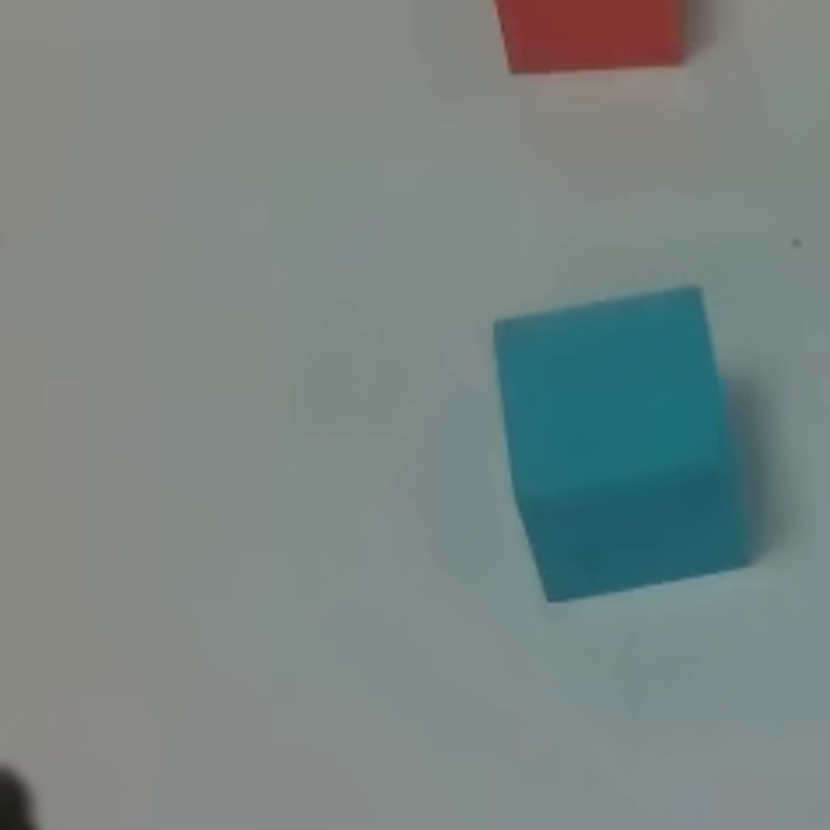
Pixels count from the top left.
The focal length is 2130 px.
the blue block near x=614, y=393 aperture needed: 4 centimeters.
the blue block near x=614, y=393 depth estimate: 38 centimeters.
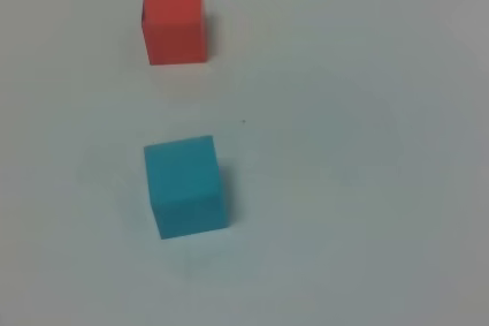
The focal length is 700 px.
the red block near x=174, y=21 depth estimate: 46 centimeters.
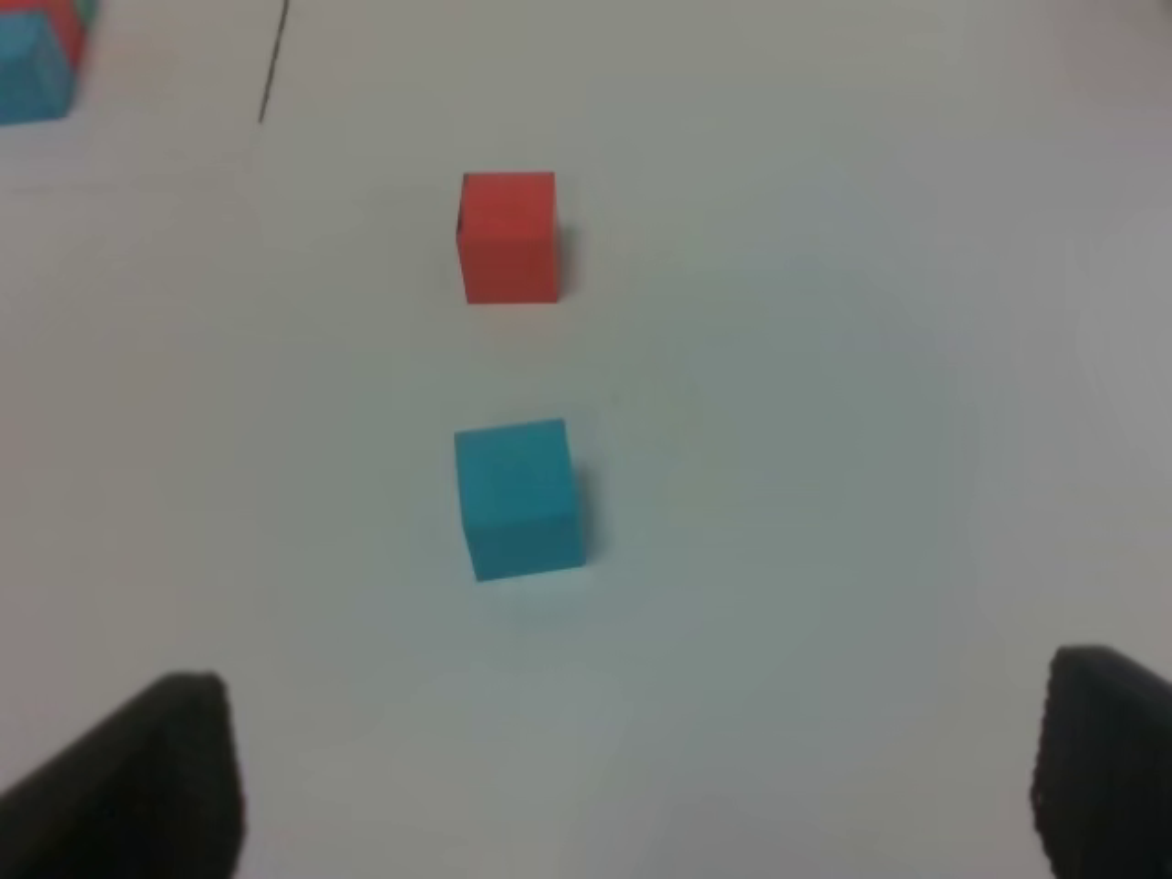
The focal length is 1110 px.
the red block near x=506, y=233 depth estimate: 46 centimeters.
